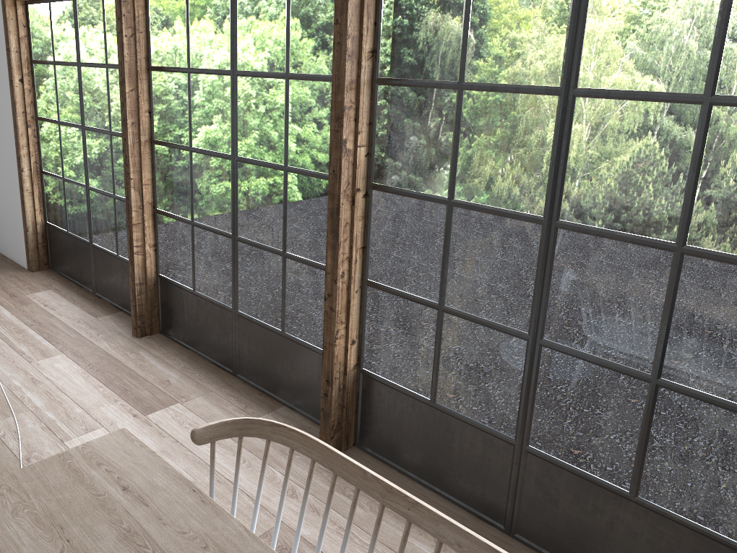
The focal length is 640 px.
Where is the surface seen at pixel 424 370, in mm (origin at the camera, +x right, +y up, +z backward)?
(234, -392, -2722)

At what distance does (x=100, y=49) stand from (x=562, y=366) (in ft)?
11.4

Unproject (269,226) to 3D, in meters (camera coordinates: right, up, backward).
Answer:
(-0.51, 0.25, -3.22)

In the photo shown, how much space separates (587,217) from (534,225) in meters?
0.19

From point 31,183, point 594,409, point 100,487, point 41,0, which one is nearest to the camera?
point 100,487

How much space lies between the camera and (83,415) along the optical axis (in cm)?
322

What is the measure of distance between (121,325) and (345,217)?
2327 millimetres

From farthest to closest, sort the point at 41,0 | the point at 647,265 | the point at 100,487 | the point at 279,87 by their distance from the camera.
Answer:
the point at 41,0 → the point at 279,87 → the point at 647,265 → the point at 100,487

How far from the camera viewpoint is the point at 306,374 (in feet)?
10.7

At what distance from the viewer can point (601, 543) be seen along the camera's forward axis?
2.34 meters

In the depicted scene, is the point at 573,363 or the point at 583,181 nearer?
the point at 583,181

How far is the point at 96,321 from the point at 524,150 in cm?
330

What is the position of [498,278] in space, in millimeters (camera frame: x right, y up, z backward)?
(479, -7, -2386)

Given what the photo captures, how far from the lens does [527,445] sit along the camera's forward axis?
8.06 ft

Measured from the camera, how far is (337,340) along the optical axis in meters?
2.85

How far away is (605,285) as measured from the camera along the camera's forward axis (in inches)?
83.7

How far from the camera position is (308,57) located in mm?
2789

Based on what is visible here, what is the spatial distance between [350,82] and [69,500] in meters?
1.76

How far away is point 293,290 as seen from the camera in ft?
10.5

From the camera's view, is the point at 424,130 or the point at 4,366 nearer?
the point at 424,130

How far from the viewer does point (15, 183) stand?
5.08 m

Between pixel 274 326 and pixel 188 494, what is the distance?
5.98ft

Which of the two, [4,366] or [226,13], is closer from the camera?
[226,13]
